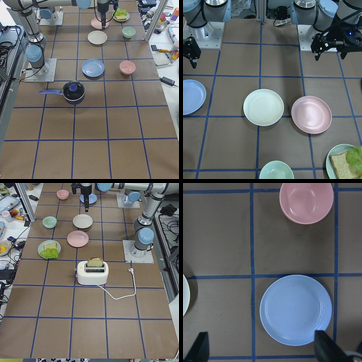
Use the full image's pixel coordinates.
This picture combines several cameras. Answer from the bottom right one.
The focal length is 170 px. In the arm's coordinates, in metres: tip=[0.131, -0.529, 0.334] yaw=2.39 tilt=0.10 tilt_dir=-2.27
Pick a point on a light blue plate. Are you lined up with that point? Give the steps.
Light blue plate: pixel (296, 309)
Where the gripper would land: (253, 293)
Gap right in the picture ≈ 0.124 m
Gap up in the picture ≈ -0.050 m
Picture right, in the arm's axes = (cos(yaw), sin(yaw)) = (cos(2.39), sin(2.39)) = (-0.731, 0.683)
Picture up, in the arm's axes = (-sin(yaw), cos(yaw)) = (-0.683, -0.731)
Move = gap right × picture right + gap up × picture up = 0.124 × (-0.731, 0.683) + (-0.050) × (-0.683, -0.731) = (-0.056, 0.121) m
New position = tip + move = (0.131, -0.529) + (-0.056, 0.121) = (0.075, -0.408) m
Length of the move = √((-0.056)² + 0.121²) = 0.133 m
Lined up (within 0.02 m)? 0.133 ≥ 0.02, so no
